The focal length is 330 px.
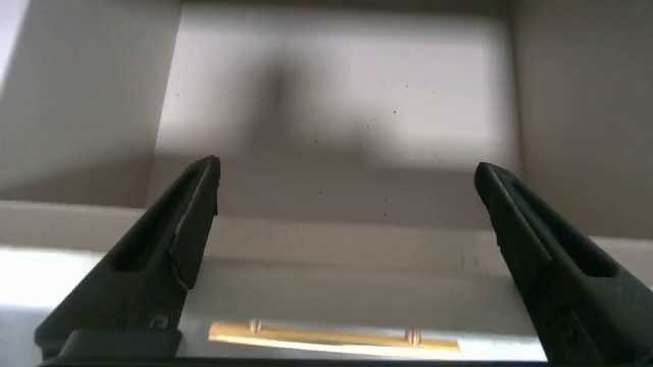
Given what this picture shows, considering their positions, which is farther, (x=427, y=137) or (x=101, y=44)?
(x=427, y=137)

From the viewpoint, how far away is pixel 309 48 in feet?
1.160

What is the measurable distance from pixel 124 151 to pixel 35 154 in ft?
0.251

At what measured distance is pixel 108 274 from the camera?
7.7 cm

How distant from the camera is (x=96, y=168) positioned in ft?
0.803

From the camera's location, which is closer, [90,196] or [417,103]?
[90,196]

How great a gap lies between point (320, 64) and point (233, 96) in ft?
0.314

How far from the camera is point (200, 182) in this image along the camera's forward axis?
0.115 metres

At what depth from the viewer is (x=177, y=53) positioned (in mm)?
349

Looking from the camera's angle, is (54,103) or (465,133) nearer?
(54,103)

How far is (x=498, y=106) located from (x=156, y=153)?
1.103 ft

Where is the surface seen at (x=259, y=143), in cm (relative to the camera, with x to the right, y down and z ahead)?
(-6.3, -3.9, 32.0)

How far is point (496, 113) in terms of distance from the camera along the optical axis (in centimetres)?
33.1

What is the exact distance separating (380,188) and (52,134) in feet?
0.809

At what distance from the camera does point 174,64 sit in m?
0.343

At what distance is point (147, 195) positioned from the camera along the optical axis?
1.025 ft

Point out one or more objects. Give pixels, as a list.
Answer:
- gold handle [327,334]

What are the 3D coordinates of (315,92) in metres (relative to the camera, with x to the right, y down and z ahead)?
(-0.010, -0.093, 0.340)
